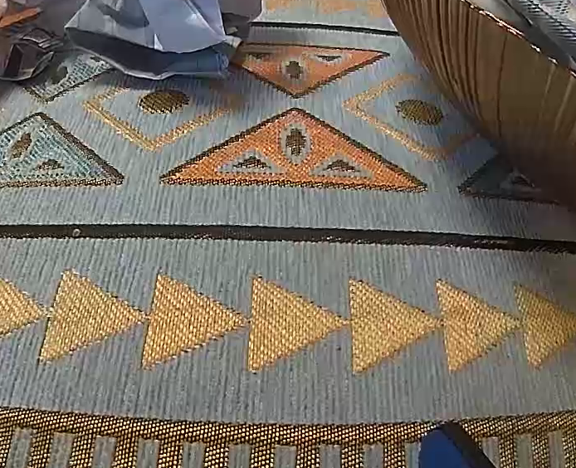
The estimated depth of the point at x=32, y=104 from the camera is 19 cm.
Looking at the point at x=341, y=182 and the point at x=531, y=445, the one further back is the point at x=341, y=182.
From the point at x=32, y=104 to the point at x=199, y=62 it is 7 cm.
The point at x=199, y=62 appears at a camera distance of 19 cm.
Weighing the point at x=264, y=388 against the point at x=167, y=38 for camera distance, the nearer is the point at x=264, y=388.
